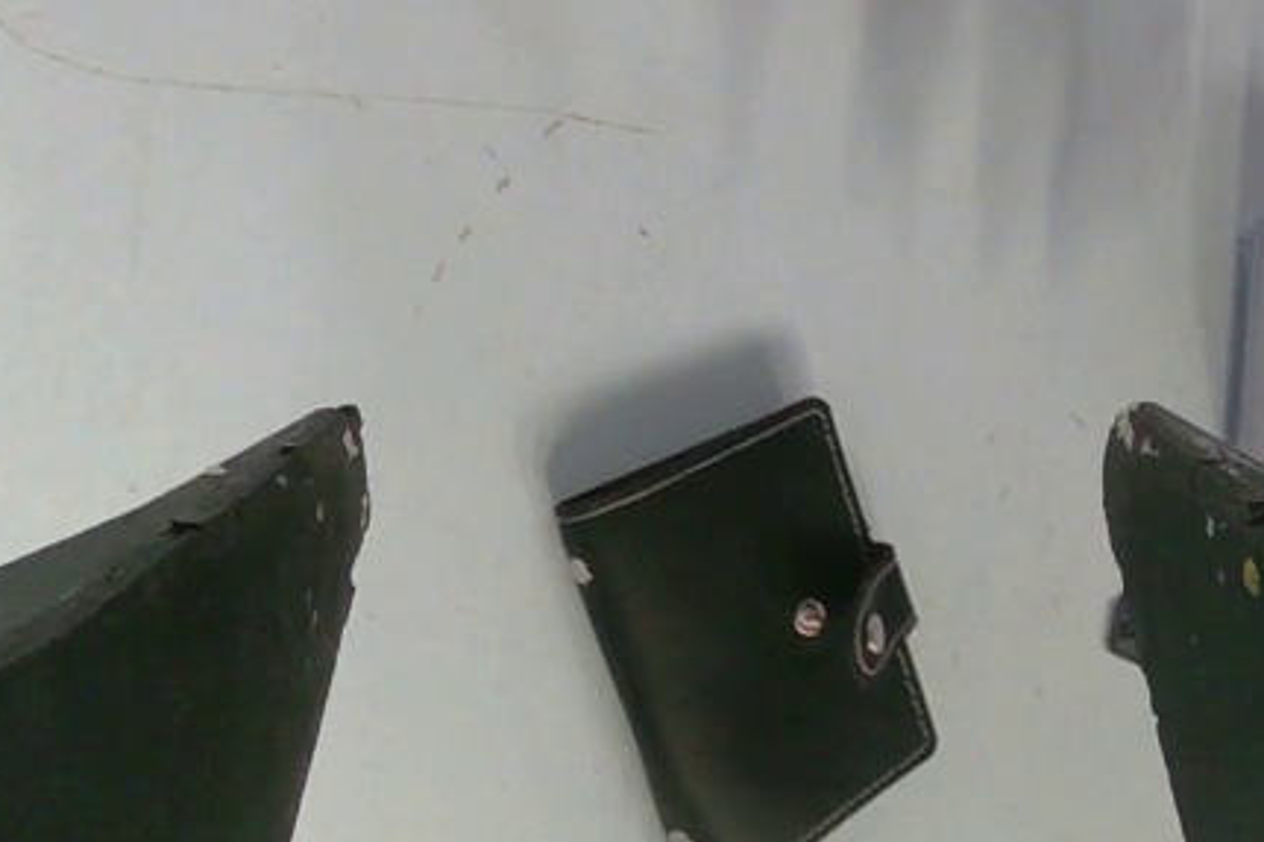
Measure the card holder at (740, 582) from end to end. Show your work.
Real size ~ 10.6 cm
Endpoints: (692, 450), (829, 831)
Size in pixels = sqrt((829 - 692)**2 + (831 - 450)**2) = 405 px
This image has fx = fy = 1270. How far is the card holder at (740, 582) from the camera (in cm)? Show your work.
Depth = focal length * real size / size in pixels = 1270 * 10.6 / 405 = 33.2 cm
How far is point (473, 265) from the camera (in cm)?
29.9
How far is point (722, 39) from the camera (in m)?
0.338
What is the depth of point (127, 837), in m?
0.092
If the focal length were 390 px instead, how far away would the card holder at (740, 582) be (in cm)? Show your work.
Depth = focal length * real size / size in pixels = 390 * 10.6 / 405 = 10.2 cm
